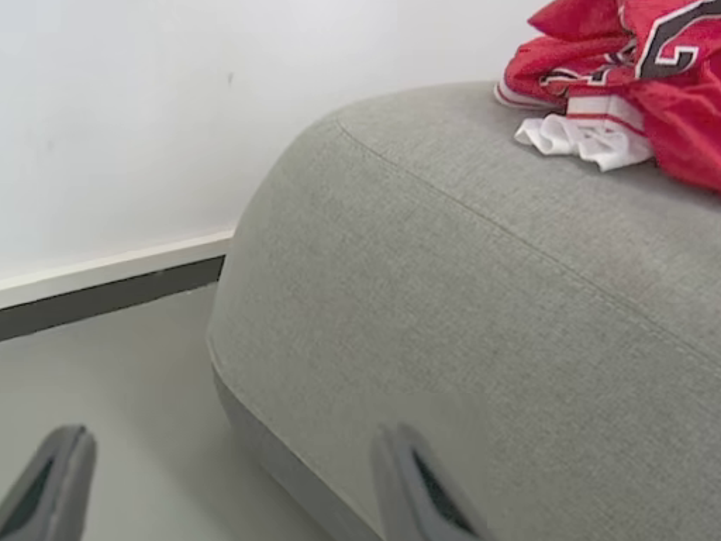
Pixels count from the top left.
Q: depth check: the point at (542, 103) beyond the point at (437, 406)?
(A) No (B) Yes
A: B
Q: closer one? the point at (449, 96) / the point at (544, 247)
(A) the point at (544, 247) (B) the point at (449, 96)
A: A
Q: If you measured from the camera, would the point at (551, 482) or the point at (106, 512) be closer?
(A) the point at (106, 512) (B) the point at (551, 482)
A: B
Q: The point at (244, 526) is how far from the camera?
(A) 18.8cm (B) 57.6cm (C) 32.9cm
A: B
